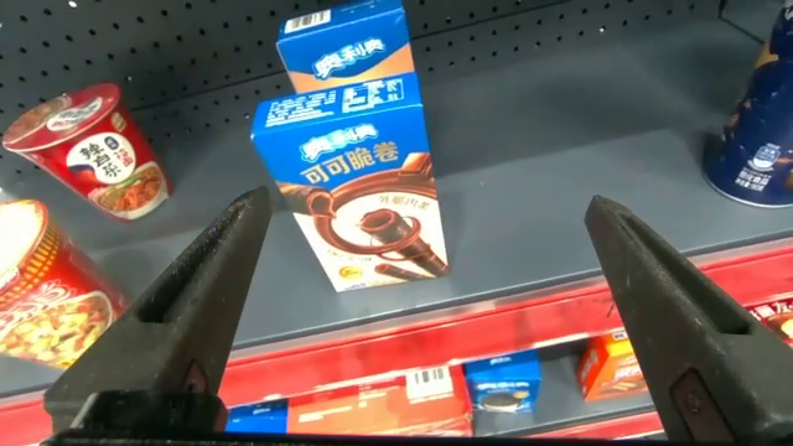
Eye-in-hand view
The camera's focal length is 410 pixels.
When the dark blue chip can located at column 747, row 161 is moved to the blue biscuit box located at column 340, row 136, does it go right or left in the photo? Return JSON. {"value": "left"}
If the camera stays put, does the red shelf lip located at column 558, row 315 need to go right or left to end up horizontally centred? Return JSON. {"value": "left"}
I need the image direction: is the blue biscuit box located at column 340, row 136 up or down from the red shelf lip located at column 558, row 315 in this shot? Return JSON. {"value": "up"}
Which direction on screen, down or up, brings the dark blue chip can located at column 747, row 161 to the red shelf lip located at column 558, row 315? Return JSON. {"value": "down"}
